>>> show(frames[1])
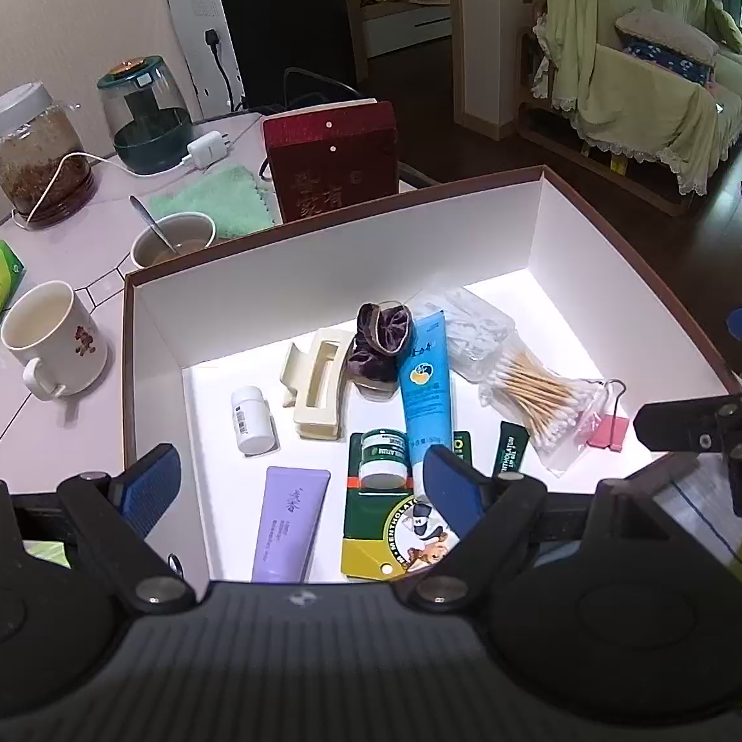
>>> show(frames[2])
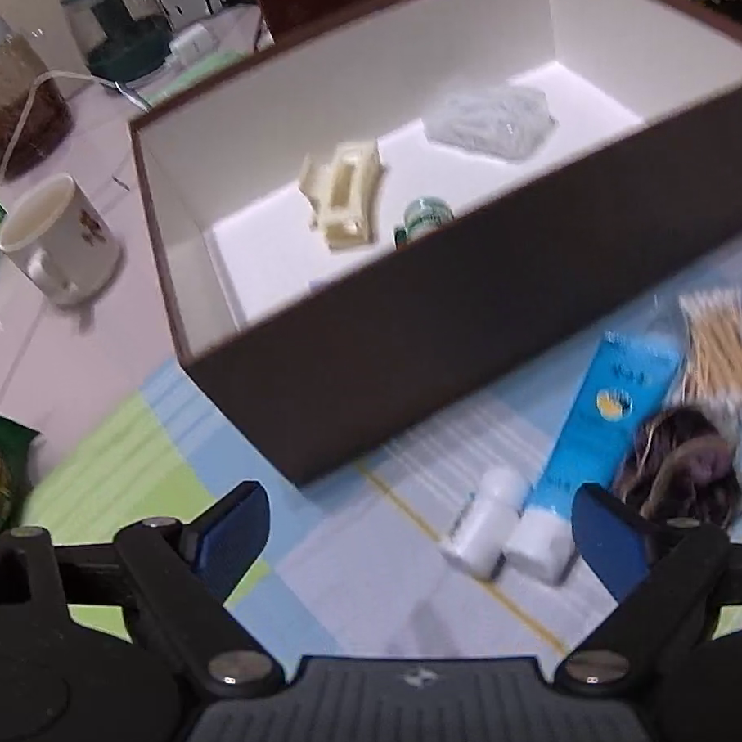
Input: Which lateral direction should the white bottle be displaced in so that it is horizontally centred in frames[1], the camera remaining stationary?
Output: right
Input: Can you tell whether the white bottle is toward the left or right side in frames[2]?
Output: right
